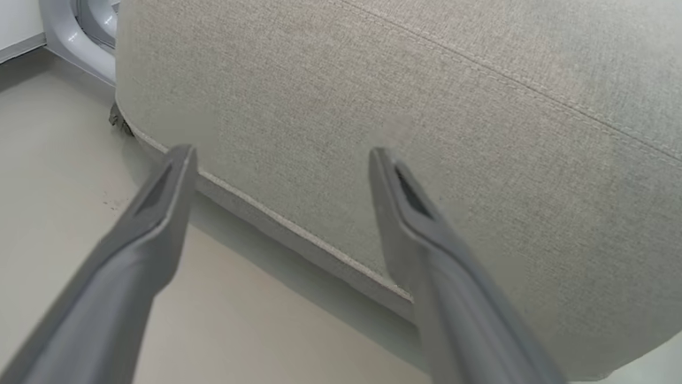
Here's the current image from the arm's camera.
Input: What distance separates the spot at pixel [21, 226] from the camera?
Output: Roughly 0.436 m.
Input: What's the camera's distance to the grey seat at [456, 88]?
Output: Roughly 0.301 m.
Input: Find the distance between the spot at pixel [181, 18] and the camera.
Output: Roughly 0.329 m.
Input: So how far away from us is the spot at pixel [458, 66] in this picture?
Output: Roughly 0.300 m.
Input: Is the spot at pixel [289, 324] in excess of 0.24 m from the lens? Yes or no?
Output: Yes.
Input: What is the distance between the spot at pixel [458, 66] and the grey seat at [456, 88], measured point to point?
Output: Roughly 0.015 m.
